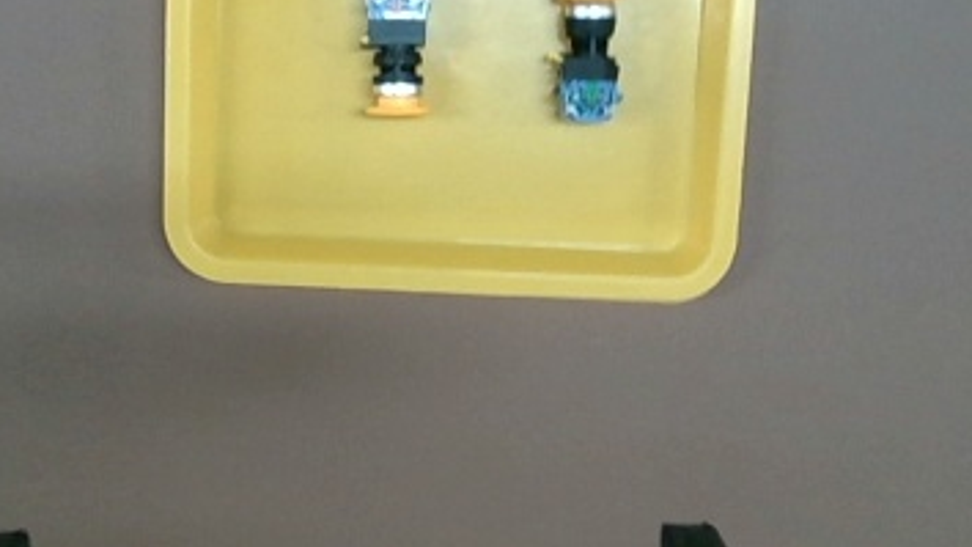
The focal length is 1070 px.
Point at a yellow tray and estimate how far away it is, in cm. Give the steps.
Position in the image: (487, 196)
Endpoints: (169, 47), (748, 71)
Size in the image = √((748 - 169)² + (71 - 47)²) = 579 px
True size ≈ 33.2 cm
Distance = focal length · true size / size in the image = 1070 · 33.2 / 579 = 61.4 cm
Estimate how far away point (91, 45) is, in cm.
63.6
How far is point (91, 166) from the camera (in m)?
0.64
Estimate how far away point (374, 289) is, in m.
0.65
